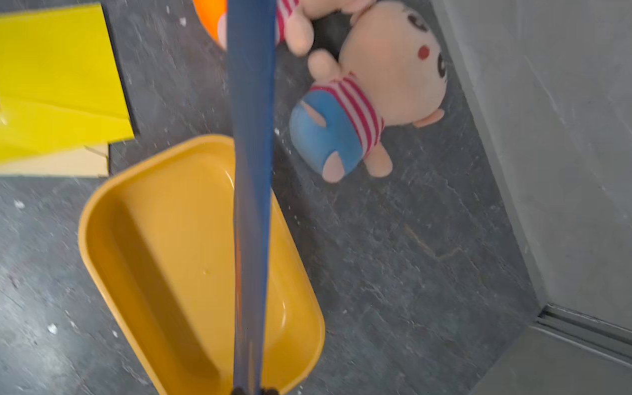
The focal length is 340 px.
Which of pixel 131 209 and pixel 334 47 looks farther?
pixel 334 47

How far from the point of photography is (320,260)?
41.1cm

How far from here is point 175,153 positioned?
262mm

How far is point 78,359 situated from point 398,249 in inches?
15.38

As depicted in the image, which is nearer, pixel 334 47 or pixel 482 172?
pixel 334 47

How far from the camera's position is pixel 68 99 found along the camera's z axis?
27.2 cm

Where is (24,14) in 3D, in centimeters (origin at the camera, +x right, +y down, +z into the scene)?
(-24.7, -14.6, 25.4)

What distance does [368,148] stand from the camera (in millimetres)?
354

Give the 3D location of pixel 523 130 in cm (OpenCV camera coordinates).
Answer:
(27.0, -8.1, 50.7)

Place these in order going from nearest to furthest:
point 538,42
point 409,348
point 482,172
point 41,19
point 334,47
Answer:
point 41,19 → point 334,47 → point 538,42 → point 409,348 → point 482,172

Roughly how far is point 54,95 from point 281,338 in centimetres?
32.5

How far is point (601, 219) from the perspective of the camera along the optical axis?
0.504 m

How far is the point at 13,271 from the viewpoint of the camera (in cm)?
25.7

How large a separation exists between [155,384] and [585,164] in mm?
543

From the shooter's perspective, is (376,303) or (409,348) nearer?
(376,303)

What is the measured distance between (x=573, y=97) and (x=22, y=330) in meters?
0.625

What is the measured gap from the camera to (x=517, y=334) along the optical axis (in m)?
0.607

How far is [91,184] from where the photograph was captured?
0.932 feet

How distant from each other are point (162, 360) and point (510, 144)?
0.523 metres

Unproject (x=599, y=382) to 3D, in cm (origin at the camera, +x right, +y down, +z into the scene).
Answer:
(41.7, 26.2, 57.4)

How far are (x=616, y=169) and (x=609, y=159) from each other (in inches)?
0.54

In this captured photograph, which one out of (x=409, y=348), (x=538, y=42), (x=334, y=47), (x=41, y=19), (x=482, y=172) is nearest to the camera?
(x=41, y=19)

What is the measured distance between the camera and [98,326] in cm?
29.3
